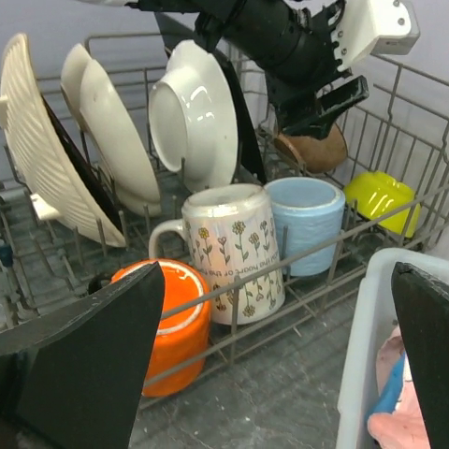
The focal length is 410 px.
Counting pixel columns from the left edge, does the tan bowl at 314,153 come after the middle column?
yes

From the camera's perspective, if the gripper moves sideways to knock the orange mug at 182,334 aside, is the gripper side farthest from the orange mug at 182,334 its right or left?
right

